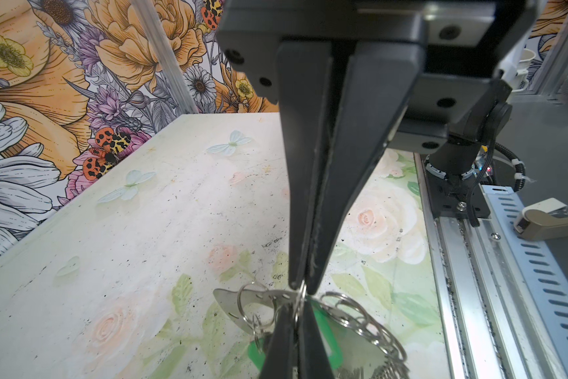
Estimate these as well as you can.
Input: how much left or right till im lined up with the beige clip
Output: 303 mm to the right
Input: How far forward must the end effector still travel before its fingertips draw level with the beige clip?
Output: About 159 mm
